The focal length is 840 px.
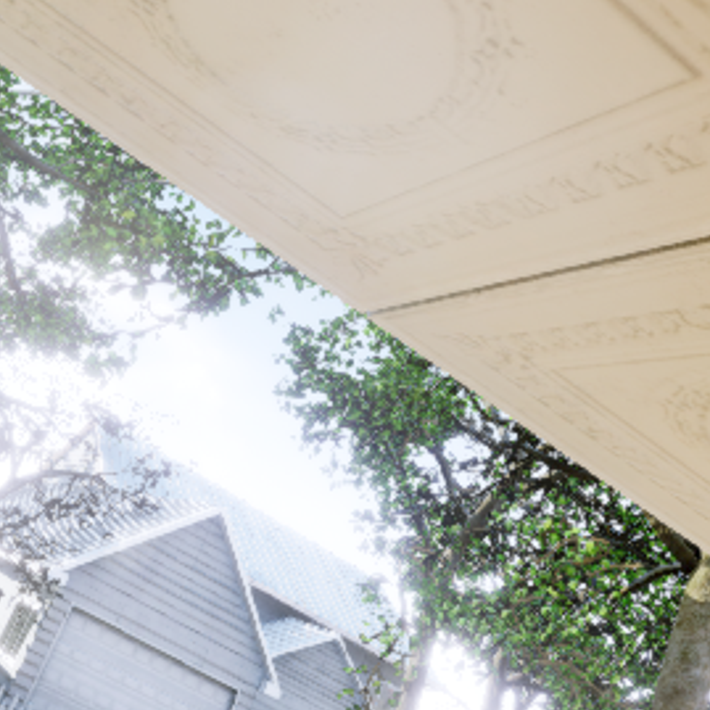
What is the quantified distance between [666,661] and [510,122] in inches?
377

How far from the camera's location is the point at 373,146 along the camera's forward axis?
1.07m

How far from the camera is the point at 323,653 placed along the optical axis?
3040cm

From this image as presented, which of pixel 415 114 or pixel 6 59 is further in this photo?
pixel 6 59

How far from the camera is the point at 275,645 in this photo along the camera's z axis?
29.5 meters

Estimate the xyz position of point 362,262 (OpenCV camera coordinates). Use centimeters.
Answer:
(1, -15, 137)

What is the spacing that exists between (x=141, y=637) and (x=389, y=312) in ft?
71.3

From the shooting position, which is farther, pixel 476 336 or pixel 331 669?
pixel 331 669

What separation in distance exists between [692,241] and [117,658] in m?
22.3

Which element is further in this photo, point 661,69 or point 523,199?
point 523,199

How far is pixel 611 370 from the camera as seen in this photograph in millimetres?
1414

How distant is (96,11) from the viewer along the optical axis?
990 millimetres

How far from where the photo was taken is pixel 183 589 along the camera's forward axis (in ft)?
72.9

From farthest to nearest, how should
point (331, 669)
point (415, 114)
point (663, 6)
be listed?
point (331, 669), point (415, 114), point (663, 6)

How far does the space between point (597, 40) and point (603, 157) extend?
0.17 metres

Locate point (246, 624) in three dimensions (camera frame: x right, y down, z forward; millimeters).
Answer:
(-3024, 6766, 23220)

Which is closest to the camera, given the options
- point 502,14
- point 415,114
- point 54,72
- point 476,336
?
point 502,14

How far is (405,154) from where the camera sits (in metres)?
1.07

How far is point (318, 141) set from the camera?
43.4 inches

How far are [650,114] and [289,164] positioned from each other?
0.48 meters

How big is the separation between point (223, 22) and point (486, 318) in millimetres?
658

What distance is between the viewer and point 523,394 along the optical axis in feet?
5.28

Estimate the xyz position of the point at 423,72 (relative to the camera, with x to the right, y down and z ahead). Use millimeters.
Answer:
(72, -313, 921)
